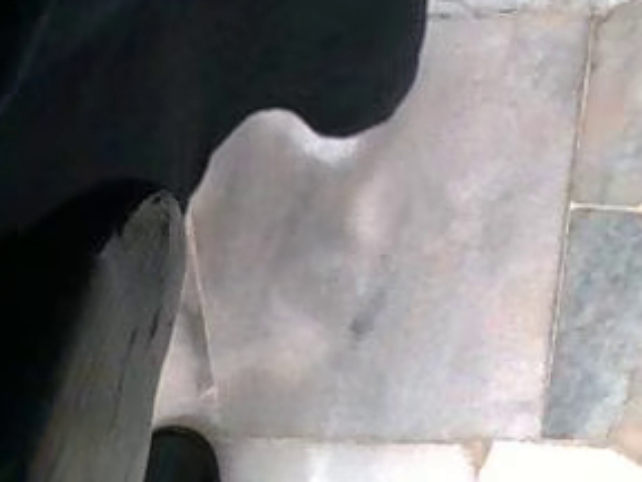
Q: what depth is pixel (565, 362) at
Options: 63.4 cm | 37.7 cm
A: 63.4 cm
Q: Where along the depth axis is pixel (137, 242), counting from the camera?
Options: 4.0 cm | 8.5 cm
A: 8.5 cm
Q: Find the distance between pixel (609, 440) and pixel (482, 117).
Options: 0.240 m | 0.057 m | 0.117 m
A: 0.240 m
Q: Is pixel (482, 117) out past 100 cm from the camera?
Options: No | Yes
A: No
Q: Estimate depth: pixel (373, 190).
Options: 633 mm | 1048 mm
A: 633 mm
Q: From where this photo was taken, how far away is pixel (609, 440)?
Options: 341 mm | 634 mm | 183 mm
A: 634 mm
